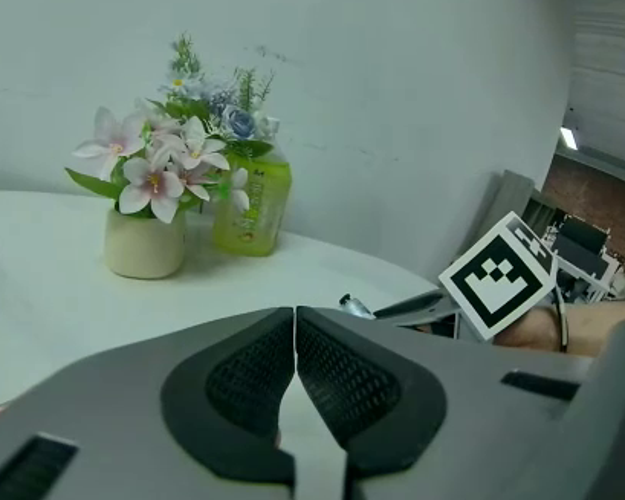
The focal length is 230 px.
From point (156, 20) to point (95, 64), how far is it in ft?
0.426

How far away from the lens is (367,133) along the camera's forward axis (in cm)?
48.1

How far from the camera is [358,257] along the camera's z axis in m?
0.456

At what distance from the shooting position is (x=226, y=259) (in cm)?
33.3

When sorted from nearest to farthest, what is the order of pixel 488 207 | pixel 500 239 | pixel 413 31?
pixel 500 239 < pixel 413 31 < pixel 488 207

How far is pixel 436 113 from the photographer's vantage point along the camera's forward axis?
529 millimetres

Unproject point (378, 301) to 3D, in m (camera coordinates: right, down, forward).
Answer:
(0.098, 0.080, 0.354)

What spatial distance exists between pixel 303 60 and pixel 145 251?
1.354 ft

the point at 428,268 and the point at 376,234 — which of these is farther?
the point at 428,268

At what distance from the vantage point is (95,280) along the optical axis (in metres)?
0.211

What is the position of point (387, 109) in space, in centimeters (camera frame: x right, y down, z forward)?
(18.3, -31.8, 46.5)

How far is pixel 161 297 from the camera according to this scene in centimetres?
23.8

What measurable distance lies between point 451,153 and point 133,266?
32.63 inches

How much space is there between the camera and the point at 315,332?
0.332ft

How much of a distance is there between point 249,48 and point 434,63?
0.474m

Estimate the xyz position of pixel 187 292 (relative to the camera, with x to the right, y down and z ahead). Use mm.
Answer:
(-146, 56, 258)

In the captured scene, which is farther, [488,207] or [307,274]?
[488,207]

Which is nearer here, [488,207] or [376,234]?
[376,234]

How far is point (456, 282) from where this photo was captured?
7.24 inches

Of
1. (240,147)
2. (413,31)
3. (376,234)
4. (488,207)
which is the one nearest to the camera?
(240,147)

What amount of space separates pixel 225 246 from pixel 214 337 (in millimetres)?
278

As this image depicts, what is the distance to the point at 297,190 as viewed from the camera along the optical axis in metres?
0.494

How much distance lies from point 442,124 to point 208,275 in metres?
0.691
